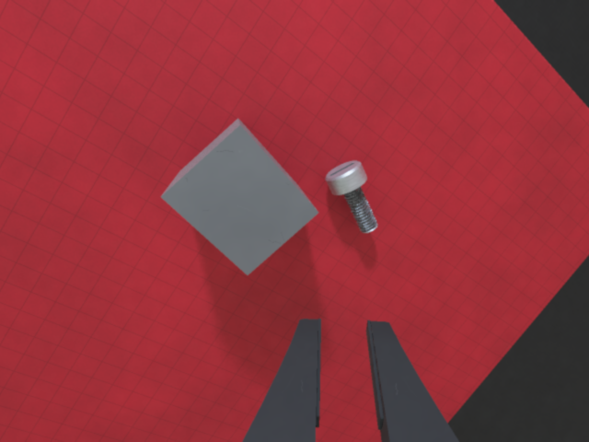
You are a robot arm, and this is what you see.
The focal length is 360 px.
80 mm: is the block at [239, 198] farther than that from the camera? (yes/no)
Yes.
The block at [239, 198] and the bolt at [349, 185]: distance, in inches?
2.8 in.
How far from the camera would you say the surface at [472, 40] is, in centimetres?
21.0 cm.
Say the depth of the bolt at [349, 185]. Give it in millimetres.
203 mm.
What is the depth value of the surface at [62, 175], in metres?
0.200 m.
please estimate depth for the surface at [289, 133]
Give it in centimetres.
21.1 cm.
